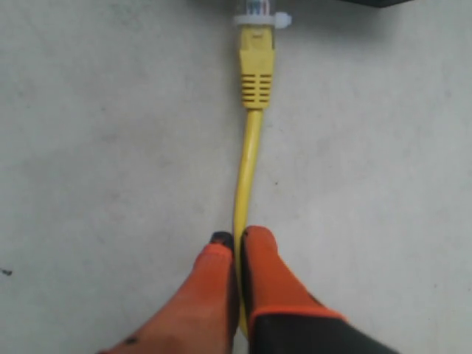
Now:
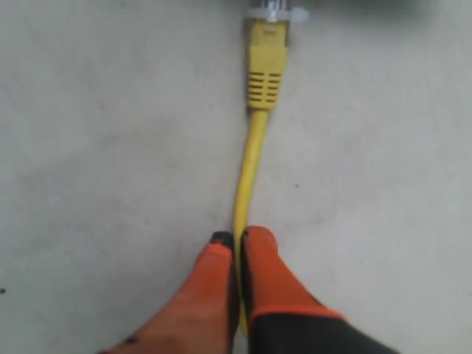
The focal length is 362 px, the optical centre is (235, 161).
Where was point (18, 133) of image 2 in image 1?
[29, 132]
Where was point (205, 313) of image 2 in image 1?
on the gripper
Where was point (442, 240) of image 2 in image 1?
[406, 236]
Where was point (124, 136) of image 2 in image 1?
[122, 136]
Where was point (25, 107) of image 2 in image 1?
[35, 109]
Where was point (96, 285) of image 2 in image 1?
[94, 271]
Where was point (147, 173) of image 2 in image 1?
[142, 170]
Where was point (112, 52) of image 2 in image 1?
[113, 63]
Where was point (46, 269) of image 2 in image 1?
[49, 255]
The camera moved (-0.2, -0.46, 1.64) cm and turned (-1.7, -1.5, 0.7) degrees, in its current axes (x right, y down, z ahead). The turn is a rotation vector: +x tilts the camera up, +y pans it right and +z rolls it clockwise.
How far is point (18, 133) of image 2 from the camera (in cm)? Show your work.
Match in image 1: (29, 132)
Lens distortion: small
Without the rotation = (29, 132) rotated by (1.7, 1.5, -0.7) degrees = (40, 124)
Disparity in x = 40 - 18 = 22 px
Pixels from centre = 40 - 235 = -195 px
Depth = (focal length * move right - pixels from centre * move ahead) / disparity = (362 * (-0.2) - (-195) * 1.64) / 22 = (-72.4 - (-319.8)) / 22 = 247.4 / 22 = 11.2 cm
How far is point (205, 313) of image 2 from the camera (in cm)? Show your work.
Match in image 1: it moves with the camera, so can't triangulate
Estimated depth ~ 7.2 cm
